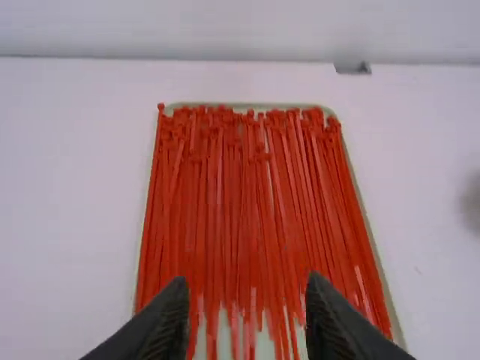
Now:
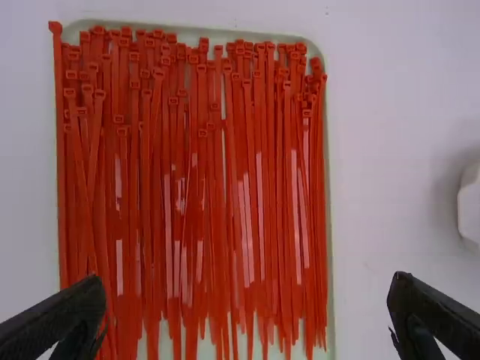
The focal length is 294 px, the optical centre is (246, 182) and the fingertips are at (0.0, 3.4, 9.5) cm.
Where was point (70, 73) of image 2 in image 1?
[166, 128]
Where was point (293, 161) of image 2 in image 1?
[325, 179]
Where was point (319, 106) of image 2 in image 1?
[338, 142]
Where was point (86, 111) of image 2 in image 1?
[173, 147]
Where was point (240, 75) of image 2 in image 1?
[277, 128]
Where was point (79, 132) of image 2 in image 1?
[167, 159]
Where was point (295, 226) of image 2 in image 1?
[337, 228]
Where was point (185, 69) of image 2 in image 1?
[239, 126]
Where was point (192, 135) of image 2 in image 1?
[245, 163]
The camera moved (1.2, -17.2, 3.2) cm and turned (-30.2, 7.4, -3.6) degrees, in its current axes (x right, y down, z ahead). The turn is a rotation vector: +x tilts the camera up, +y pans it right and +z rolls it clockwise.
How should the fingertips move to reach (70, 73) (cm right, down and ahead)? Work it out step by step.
In image 1: (166, 128)
Lens distortion: small
Without the rotation = (166, 128) rotated by (30.2, -7.4, 3.6) degrees = (101, -89)
Shift in y = -89 - 73 = -162 px
Pixels from centre = -89 - 182 = -271 px
Depth = (focal length * move down - pixels from centre * move ahead) / shift = (294 * (-17.2) - (-271) * 3.2) / (-162) = (-5056.8 - (-867.2)) / (-162) = -4189.6 / (-162) = 25.9 cm
Right of the camera: about -15.7 cm
Down from the camera: about -9.7 cm
From the fingertips = (right, down, depth) - fingertips = (-15.7, -9.7, 25.9) - (0.0, 3.4, 9.5) = (-15.7, -13.1, 16.4) cm
Would closing now pinch that exact spot? no
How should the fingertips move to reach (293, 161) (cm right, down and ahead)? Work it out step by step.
In image 1: (325, 179)
Lens distortion: small
Without the rotation = (325, 179) rotated by (30.2, -7.4, 3.6) degrees = (299, 14)
Shift in y = 14 - 161 = -147 px
Pixels from centre = 14 - 182 = -168 px
Depth = (focal length * move down - pixels from centre * move ahead) / shift = (294 * (-17.2) - (-168) * 3.2) / (-147) = (-5056.8 - (-537.6)) / (-147) = -4519.2 / (-147) = 30.7 cm
Right of the camera = (x - centre x) * depth / focal length = (293 - 246) * 30.7 / 294 = 4.9 cm
Down from the camera = (y - centre y) * depth / focal length = (161 - 182) * 30.7 / 294 = -2.2 cm
From the fingertips = (right, down, depth) - fingertips = (4.9, -2.2, 30.7) - (0.0, 3.4, 9.5) = (4.9, -5.6, 21.2) cm
Would closing now pinch that exact spot? no
